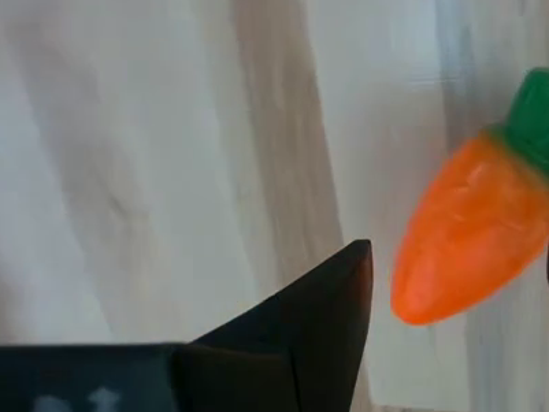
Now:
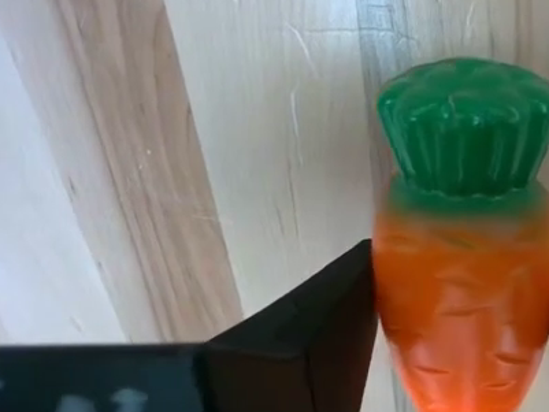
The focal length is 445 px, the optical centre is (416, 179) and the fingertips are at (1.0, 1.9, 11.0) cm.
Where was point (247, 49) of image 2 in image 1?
[366, 95]
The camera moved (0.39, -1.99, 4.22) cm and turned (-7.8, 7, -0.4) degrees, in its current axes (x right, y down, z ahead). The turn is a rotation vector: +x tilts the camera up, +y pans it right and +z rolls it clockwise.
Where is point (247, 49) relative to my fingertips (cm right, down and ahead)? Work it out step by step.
Match in image 1: (366, 95)
Lens distortion: small
With the camera's turn undone = (366, 95) rotated by (7.8, -7, 0.4) degrees = (308, 27)
Shift in x = 308 - 247 = 61 px
Pixels from centre = 308 - 416 = -108 px
Depth = (focal length * move right - pixels from centre * move ahead) / shift = (445 * 0.39 - (-108) * 4.22) / 61 = (173.55 - (-455.76)) / 61 = 629.31 / 61 = 10.3 cm
Right of the camera = (x - centre x) * depth / focal length = (247 - 416) * 10.3 / 445 = -3.9 cm
Down from the camera = (y - centre y) * depth / focal length = (49 - 179) * 10.3 / 445 = -3.0 cm
Offset = (right, down, depth) - fingertips = (-3.9, -3.0, 10.3) - (1.0, 1.9, 11.0) = (-4.9, -4.9, -0.7) cm
Is that point where the fingertips would close? no
